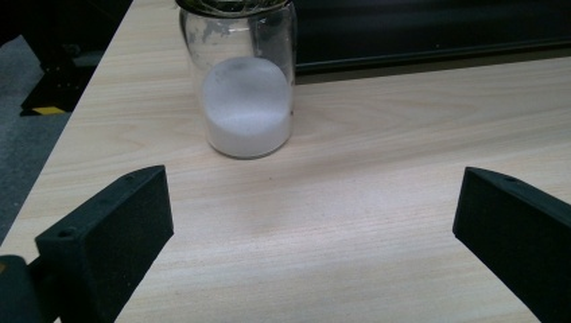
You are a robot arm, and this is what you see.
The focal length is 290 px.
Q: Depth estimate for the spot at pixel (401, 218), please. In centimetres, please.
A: 17.4 centimetres
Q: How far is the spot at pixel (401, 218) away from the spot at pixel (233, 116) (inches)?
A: 4.8 inches
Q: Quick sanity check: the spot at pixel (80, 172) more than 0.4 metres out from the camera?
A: no
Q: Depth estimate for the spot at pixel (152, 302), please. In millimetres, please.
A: 141 millimetres
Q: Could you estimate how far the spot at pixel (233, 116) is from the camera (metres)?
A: 0.187 metres
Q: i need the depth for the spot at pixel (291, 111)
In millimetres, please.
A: 209 millimetres
